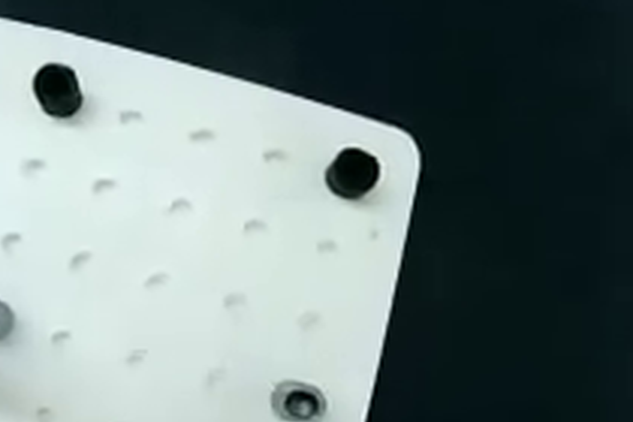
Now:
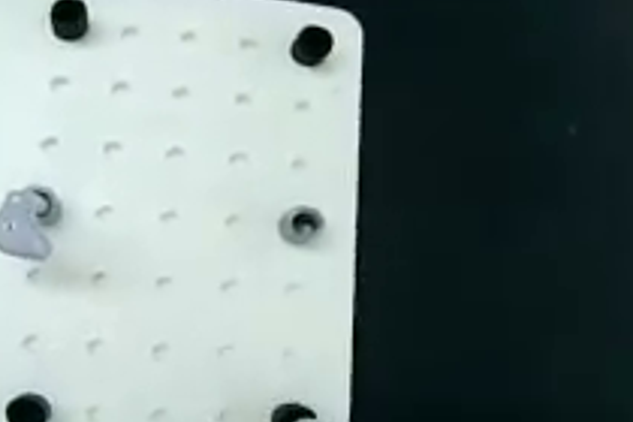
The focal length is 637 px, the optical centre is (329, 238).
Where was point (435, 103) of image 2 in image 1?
[494, 259]
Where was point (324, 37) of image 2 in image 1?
[368, 165]
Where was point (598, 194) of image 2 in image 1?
out of view
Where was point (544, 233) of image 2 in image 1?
out of view
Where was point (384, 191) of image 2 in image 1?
[411, 362]
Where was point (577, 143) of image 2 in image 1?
out of view
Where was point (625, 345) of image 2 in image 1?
out of view
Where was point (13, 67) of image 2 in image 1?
out of view
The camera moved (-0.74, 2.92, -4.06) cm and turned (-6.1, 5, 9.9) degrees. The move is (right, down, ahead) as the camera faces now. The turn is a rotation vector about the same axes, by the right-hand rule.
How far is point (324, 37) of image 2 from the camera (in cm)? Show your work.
In image 1: (368, 165)
Lens distortion: too large to triangulate
Estimated depth ≈ 20.2 cm
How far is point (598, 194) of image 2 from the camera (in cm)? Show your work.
In image 1: out of view, so can't triangulate
Estimated depth ≈ 25.0 cm
